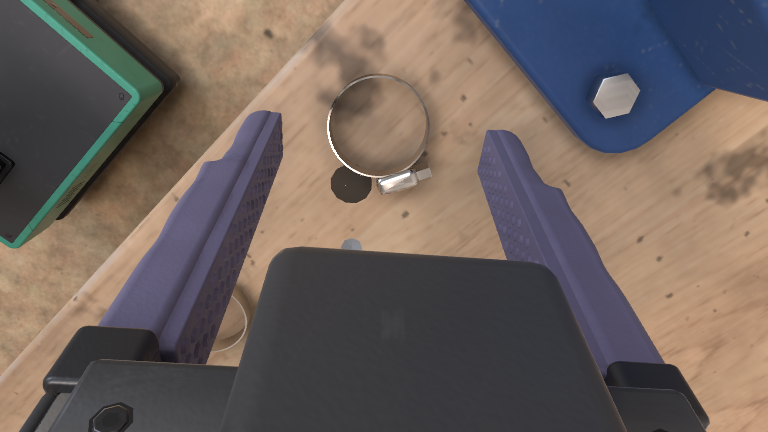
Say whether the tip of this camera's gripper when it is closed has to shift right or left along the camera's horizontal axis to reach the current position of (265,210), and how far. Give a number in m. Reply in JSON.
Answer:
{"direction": "left", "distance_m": 0.054}

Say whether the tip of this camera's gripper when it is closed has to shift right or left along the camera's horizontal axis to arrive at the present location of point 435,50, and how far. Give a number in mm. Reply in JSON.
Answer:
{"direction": "right", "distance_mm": 21}

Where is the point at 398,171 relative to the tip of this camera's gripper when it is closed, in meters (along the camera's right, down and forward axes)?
(0.006, 0.007, 0.037)

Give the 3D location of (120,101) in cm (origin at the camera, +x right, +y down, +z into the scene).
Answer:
(-45.5, -19.8, 82.5)

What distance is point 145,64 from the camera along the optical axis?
0.932m

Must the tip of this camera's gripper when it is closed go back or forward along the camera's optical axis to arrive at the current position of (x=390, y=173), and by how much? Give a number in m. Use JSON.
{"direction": "forward", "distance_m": 0.038}

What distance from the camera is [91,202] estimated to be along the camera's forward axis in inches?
45.68

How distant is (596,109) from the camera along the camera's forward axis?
184mm

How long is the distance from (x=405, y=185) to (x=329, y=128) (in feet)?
0.130

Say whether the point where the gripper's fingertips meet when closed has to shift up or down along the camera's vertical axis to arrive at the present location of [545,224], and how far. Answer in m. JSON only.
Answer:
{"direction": "down", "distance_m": 0.028}

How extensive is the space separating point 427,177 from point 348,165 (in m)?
0.034

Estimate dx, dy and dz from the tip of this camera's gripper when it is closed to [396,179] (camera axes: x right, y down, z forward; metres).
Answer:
(0.006, 0.010, 0.036)

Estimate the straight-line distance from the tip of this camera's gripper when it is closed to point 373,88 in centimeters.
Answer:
4.2

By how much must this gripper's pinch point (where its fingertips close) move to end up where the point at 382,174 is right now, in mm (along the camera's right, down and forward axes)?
(0, 8, 39)

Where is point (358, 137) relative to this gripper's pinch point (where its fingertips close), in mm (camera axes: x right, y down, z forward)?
(-11, -9, 40)

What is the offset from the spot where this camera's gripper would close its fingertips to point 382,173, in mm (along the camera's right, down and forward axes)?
(0, 7, 40)

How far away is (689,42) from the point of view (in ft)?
0.545

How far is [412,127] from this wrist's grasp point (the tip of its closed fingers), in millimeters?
43

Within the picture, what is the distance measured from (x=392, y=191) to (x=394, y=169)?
0.40 inches

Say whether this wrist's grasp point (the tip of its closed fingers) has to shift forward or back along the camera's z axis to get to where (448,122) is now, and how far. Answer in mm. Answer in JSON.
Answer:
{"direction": "forward", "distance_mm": 38}
